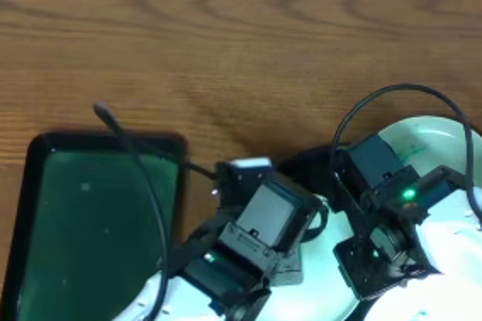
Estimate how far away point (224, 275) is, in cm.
60.5
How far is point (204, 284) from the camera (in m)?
0.589
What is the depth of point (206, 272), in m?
0.600
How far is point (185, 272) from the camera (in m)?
0.592
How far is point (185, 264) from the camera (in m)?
0.600
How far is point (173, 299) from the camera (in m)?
0.567
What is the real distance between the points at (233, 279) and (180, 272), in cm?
4.2
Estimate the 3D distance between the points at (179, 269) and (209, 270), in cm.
2.5
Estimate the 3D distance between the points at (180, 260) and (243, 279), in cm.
5.1
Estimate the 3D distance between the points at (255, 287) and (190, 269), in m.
0.053
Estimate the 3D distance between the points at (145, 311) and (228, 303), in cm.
6.5
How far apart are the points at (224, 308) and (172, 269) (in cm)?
5.1
